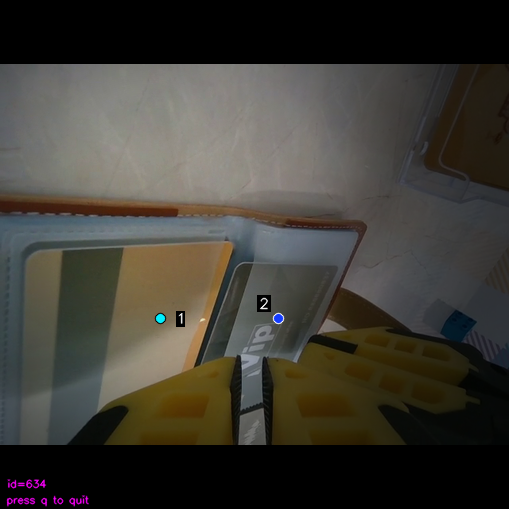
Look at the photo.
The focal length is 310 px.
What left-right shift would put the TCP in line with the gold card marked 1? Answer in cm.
Left 2.8cm
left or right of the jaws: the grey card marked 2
Right
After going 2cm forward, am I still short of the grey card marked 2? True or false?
True
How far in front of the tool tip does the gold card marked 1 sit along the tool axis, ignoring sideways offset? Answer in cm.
0.8cm
